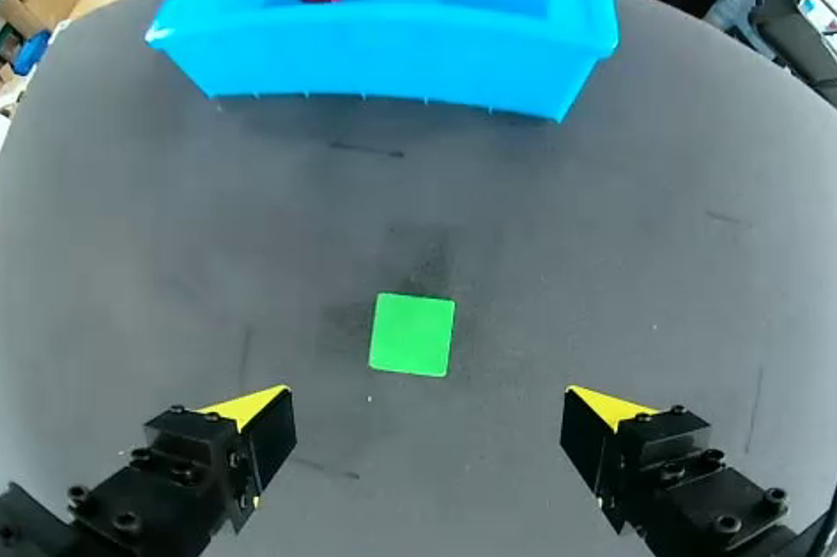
the green cube seen at (413, 333) grasp width	29 mm.
